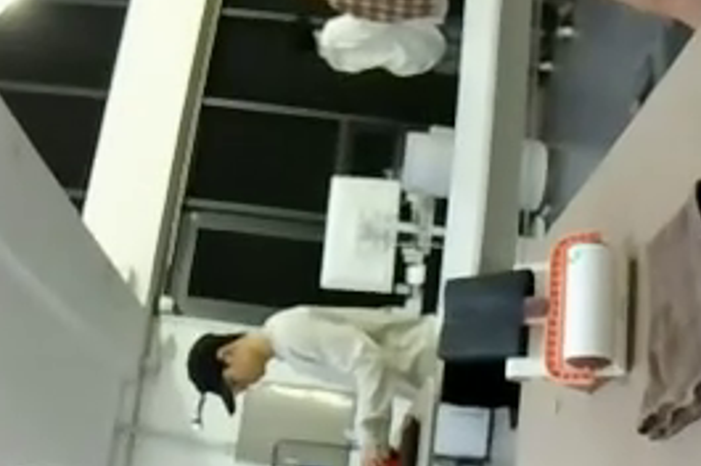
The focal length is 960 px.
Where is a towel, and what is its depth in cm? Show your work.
Pixel: (686, 268)
Endpoints: (685, 428), (689, 200)
Size in the image = sqrt((689 - 685)**2 + (428 - 200)**2) = 228 px
Physical size ~ 15.9 cm
Distance = focal length * physical size / size in the image = 960 * 15.9 / 228 = 66.9 cm
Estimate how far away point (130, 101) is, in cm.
647.6
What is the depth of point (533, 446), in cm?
114.1
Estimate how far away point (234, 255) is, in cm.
644.5
